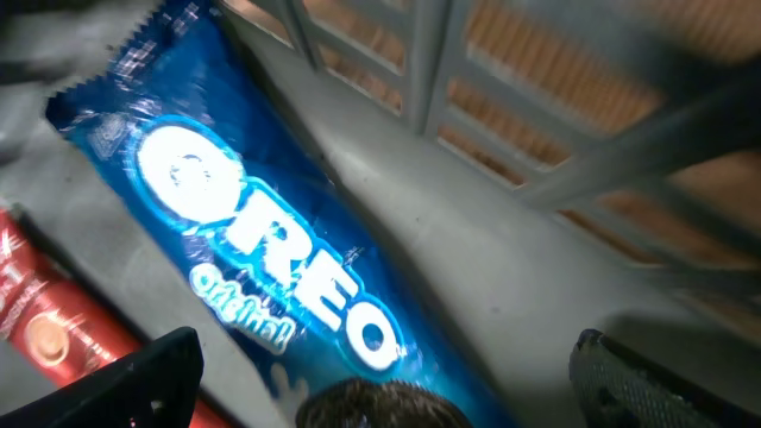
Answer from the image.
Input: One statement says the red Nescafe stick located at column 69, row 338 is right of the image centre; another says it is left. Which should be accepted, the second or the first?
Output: the second
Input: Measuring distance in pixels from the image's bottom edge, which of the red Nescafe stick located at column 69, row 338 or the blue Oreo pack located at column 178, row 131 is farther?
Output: the blue Oreo pack
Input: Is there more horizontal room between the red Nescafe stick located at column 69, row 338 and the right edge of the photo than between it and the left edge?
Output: yes
